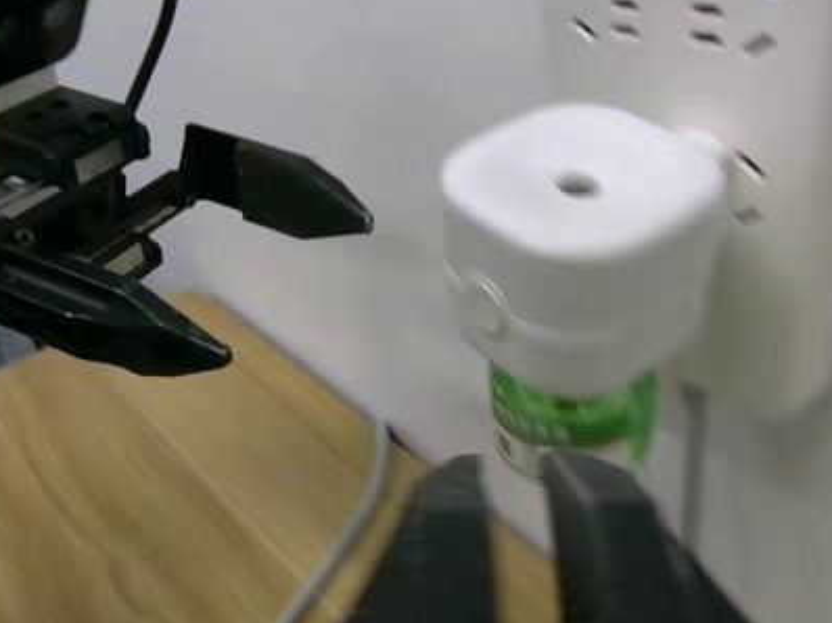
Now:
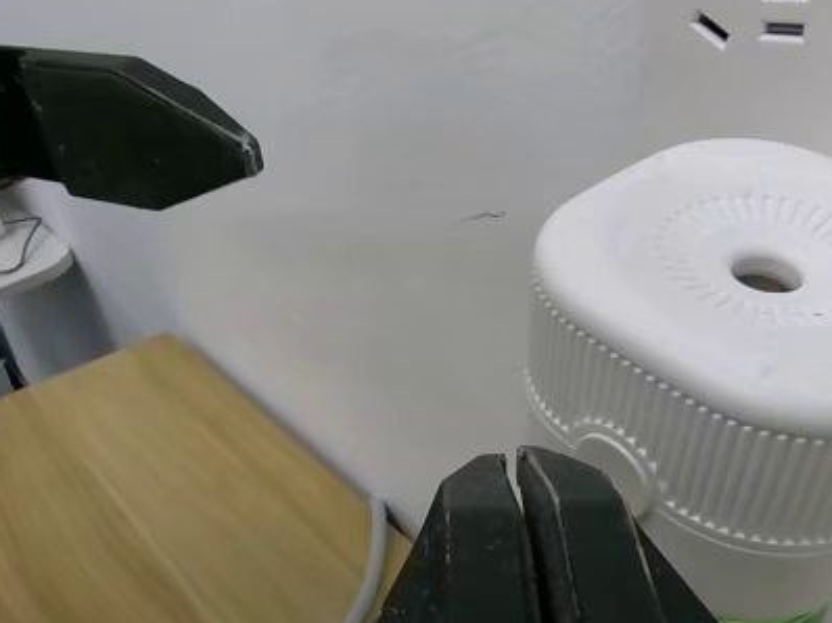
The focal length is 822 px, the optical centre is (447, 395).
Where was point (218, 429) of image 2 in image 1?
[241, 367]
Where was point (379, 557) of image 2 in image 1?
[382, 466]
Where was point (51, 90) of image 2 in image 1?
moved
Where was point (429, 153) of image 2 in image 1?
[405, 122]
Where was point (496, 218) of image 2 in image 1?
hidden
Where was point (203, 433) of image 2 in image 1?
[229, 371]
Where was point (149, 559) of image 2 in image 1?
[188, 472]
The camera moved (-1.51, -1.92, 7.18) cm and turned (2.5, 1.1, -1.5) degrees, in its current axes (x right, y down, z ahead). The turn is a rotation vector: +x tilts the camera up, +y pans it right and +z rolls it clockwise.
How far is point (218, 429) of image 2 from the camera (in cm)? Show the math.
Same point in image 1: (241, 367)
Lens distortion: small
With the camera's turn undone = (241, 367) rotated by (-2.5, -1.1, 1.5) degrees = (225, 397)
Parallax in y = 397 - 429 = -32 px
Pixels from centre = 397 - 395 = 2 px
Depth = (focal length · move down - pixels from centre · move ahead) / parallax = (822 · (-1.92) - 2 · 7.18) / (-32) = (-1578.24 - 14.36) / (-32) = -1592.6 / (-32) = 49.8 cm
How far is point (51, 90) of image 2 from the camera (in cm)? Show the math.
Same point in image 1: it moved, so can't triangulate
Depth ≈ 15.4 cm
